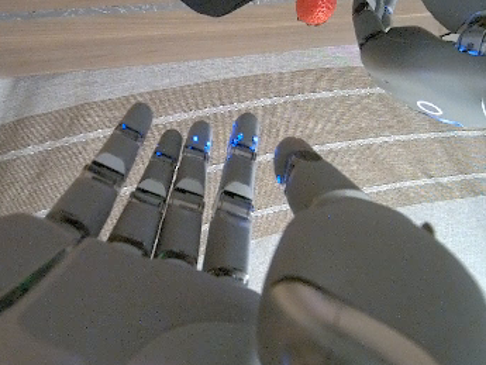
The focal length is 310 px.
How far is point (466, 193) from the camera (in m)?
0.860
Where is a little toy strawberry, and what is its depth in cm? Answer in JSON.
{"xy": [314, 6], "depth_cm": 34.5}
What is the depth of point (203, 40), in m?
0.497
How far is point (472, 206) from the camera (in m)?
0.869
